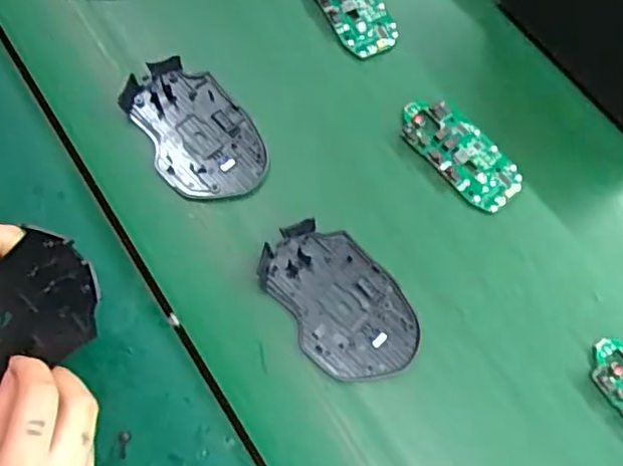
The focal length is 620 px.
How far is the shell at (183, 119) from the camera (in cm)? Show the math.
Endpoints: (154, 62), (232, 198)
True size ≈ 11.2 cm
Apparent size = √((232 - 154)² + (198 - 62)²) = 157 px
Distance = focal length · true size / apparent size = 620 · 11.2 / 157 = 44.2 cm
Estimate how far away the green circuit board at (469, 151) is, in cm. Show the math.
Endpoints: (409, 102), (509, 200)
True size ≈ 10.1 cm
Apparent size = √((509 - 409)² + (200 - 102)²) = 140 px
Distance = focal length · true size / apparent size = 620 · 10.1 / 140 = 44.7 cm
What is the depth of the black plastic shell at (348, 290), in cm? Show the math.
Endpoints: (290, 225), (387, 375)
True size ≈ 11.8 cm
Apparent size = √((387 - 290)² + (375 - 225)²) = 179 px
Distance = focal length · true size / apparent size = 620 · 11.8 / 179 = 40.9 cm
